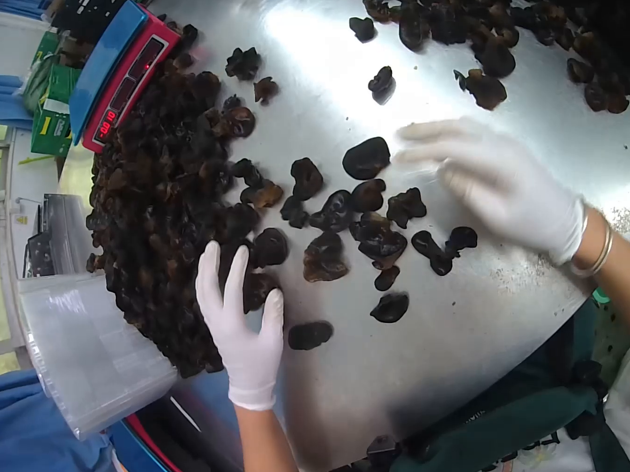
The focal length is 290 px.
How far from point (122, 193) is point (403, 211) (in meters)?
0.38

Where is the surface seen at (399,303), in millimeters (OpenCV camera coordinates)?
(85, 68, 275)

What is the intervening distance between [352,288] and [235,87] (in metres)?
0.33

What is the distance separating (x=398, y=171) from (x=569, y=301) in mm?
237

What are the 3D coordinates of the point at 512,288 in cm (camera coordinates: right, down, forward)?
(19.6, 5.2, 23.3)

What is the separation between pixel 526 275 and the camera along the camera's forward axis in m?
0.23

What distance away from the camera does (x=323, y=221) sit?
0.30 metres

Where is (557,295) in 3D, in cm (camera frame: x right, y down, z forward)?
(25.0, 6.0, 21.3)

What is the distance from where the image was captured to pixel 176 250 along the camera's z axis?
1.134 ft

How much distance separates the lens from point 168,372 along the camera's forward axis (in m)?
0.41

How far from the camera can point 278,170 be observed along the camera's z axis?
0.35 metres

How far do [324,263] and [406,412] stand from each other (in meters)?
0.21

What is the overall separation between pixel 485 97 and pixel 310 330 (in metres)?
0.32

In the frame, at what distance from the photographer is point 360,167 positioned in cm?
28.7

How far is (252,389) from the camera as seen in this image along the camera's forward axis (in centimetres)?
27.0

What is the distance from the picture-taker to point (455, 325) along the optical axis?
0.26 meters

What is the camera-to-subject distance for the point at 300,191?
1.029ft

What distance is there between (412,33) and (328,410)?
47.9cm
